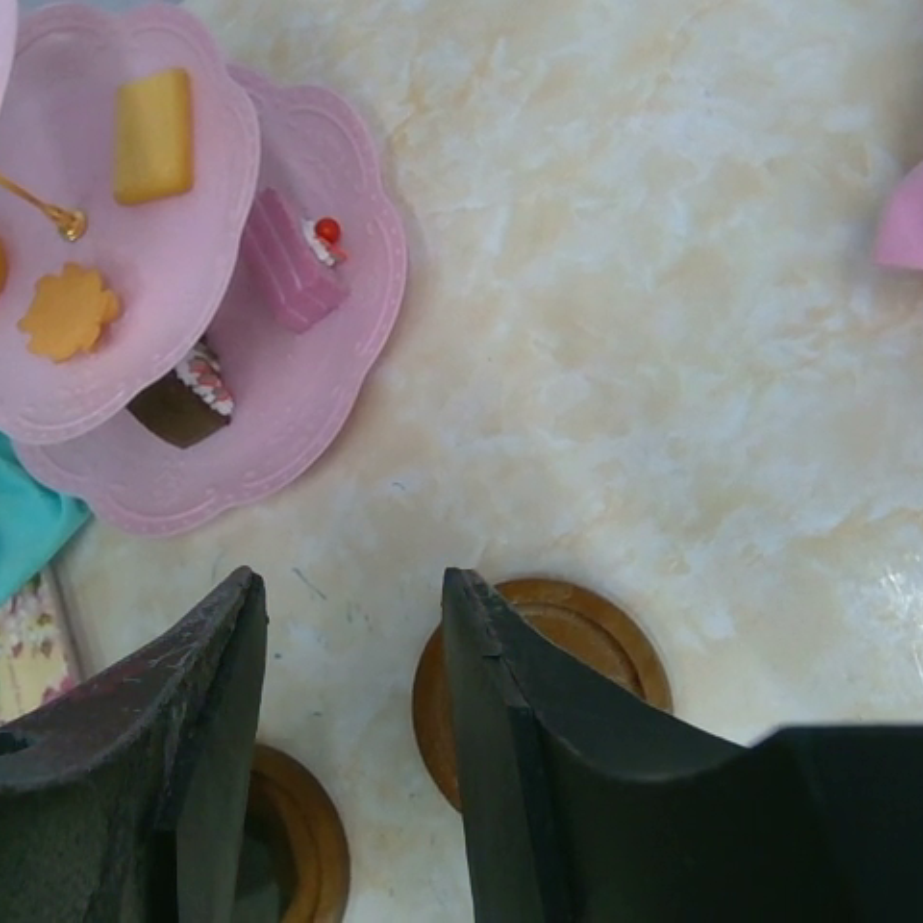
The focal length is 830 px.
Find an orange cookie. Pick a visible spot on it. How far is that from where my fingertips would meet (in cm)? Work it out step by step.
Where the fingertips would meet: at (357, 582), depth ≈ 14.9 cm
Orange cookie: at (75, 308), depth ≈ 34.4 cm
Forward = object depth − fingertip depth = 34.4 − 14.9 = 19.5 cm
Right of the fingertips ≈ -12.2 cm
Down from the fingertips ≈ -8.6 cm
Total distance = √(forward² + right² + down²) = √(19.5² + (-12.2)² + (-8.6)²) = 24.6 cm
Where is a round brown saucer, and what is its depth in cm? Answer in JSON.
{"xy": [579, 620], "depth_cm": 34.5}
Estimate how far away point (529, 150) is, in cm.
40.1
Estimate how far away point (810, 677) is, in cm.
31.7
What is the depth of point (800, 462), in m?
0.331
